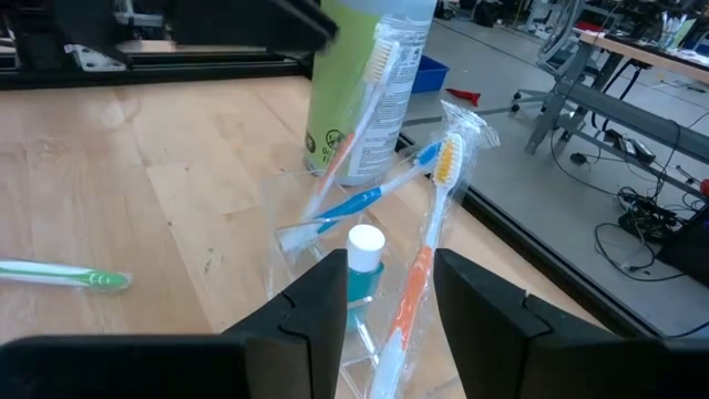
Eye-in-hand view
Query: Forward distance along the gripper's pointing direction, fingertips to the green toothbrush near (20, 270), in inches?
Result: around 4.7 inches
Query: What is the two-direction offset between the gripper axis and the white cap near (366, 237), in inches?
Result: 0.2 inches to the left, 1.6 inches down
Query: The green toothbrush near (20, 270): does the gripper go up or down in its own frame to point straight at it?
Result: down
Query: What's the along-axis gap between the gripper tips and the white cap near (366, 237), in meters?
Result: around 0.099 meters
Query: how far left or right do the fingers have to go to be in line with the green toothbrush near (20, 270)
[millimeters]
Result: 246 millimeters to the left
